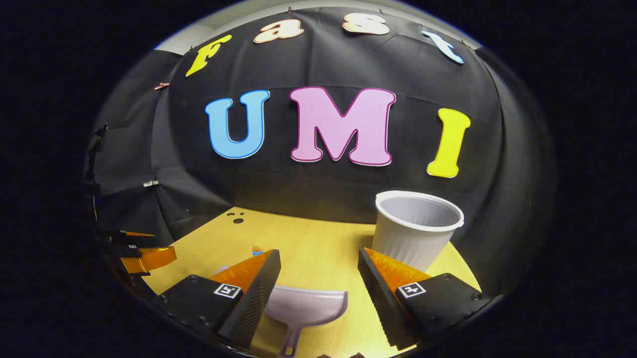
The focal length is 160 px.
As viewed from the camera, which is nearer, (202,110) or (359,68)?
(359,68)

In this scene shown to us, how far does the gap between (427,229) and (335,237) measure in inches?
15.92

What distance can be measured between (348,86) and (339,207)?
1.699ft

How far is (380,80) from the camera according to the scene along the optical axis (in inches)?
15.21

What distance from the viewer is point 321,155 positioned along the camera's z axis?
552 mm

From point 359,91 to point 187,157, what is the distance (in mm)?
930

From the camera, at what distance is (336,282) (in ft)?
1.17

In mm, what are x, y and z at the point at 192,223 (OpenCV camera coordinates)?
(-706, 253, 650)

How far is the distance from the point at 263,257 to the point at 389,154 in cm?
50.7

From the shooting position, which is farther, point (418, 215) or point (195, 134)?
point (195, 134)

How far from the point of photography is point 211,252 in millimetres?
415

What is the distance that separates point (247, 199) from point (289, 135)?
41.7 cm

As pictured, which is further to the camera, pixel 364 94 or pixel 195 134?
pixel 195 134

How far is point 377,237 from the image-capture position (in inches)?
13.15

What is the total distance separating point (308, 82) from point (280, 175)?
0.42m

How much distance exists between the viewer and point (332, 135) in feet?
1.68

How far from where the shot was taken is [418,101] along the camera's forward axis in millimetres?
385

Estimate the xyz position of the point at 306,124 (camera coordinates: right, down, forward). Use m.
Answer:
(-0.043, -0.228, 0.512)

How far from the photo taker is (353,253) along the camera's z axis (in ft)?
1.57

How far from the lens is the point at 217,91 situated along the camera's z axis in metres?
0.48

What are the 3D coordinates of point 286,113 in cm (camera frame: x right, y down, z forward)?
(-11.8, -28.1, 50.9)
